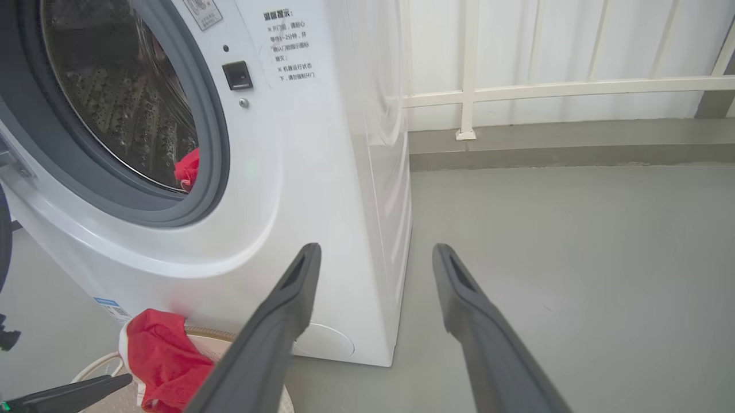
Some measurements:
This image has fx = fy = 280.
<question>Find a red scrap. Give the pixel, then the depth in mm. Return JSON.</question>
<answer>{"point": [187, 169], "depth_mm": 362}</answer>
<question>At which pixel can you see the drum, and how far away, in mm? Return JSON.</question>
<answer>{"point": [127, 102], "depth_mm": 557}</answer>
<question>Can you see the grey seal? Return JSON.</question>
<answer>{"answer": true}</answer>
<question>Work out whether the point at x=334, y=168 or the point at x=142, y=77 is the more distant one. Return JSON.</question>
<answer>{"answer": "point at x=142, y=77"}</answer>
